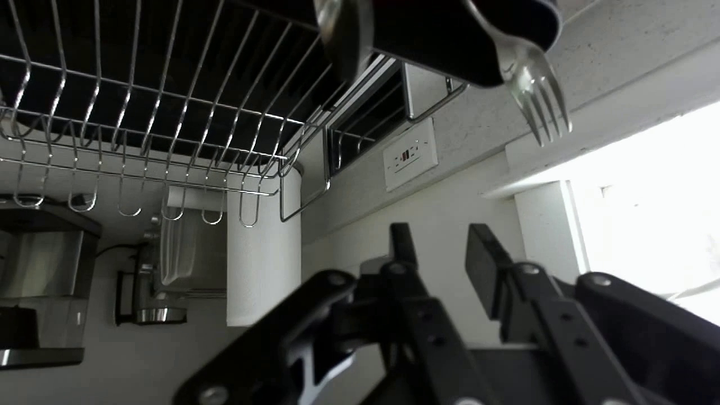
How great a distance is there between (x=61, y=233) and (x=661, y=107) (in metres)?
1.193

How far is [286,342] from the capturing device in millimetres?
93

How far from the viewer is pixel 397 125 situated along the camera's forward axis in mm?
351

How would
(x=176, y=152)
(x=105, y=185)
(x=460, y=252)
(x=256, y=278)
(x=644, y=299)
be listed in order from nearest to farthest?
(x=644, y=299)
(x=176, y=152)
(x=460, y=252)
(x=256, y=278)
(x=105, y=185)

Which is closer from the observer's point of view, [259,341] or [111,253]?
[259,341]

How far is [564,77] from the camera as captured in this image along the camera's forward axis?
0.455 metres

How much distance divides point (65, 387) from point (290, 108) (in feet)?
3.782

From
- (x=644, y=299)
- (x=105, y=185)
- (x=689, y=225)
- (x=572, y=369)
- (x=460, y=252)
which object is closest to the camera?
(x=572, y=369)

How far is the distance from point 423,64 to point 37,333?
3.440ft

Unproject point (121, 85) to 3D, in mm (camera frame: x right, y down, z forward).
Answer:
(-223, -110, 381)

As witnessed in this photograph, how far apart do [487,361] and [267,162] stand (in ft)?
1.685

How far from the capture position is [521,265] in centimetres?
13.0

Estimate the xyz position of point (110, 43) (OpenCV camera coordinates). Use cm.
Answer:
(-20.5, -13.1, 33.4)

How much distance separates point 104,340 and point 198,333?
0.253 metres

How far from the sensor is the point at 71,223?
947 mm

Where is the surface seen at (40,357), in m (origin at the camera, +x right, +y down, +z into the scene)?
(-0.650, 0.310, 0.833)

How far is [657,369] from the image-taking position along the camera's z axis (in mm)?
103

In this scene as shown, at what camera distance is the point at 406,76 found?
13.51 inches

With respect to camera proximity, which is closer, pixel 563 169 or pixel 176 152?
pixel 563 169

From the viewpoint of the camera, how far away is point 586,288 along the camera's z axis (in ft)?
0.387

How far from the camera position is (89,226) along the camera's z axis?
1007mm

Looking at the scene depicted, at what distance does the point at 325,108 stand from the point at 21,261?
0.952 meters
